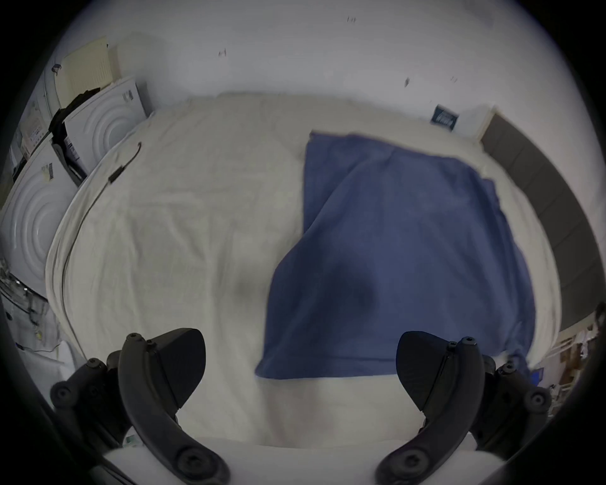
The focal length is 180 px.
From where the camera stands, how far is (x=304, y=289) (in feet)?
0.646

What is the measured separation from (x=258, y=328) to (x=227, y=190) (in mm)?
217

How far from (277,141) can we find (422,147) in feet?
1.452

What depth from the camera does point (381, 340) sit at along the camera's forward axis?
17.4 cm

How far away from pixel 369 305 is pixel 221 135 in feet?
1.596

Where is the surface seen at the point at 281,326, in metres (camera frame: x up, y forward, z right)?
(-0.088, 0.177, -0.023)

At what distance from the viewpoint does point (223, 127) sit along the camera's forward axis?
1.317ft

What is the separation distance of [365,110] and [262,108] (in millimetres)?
400

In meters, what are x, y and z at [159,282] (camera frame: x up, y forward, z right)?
(-0.053, 0.189, -0.195)

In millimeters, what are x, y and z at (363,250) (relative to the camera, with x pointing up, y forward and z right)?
(-9, 232, 80)

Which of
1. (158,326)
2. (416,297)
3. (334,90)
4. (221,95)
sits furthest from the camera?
(334,90)

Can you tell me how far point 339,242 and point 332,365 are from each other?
150 millimetres

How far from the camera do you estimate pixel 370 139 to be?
0.397 m

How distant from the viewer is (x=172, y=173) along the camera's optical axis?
0.970ft

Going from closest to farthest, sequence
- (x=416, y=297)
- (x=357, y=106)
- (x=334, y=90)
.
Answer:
(x=416, y=297) → (x=357, y=106) → (x=334, y=90)

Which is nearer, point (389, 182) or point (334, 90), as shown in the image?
point (389, 182)

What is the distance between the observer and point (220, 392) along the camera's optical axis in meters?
0.136

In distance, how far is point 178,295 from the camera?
0.605ft

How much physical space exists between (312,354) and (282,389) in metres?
0.051

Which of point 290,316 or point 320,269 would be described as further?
point 320,269

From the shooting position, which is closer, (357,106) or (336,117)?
(336,117)

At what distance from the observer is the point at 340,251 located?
0.742 ft

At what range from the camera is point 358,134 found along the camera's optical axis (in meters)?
0.405
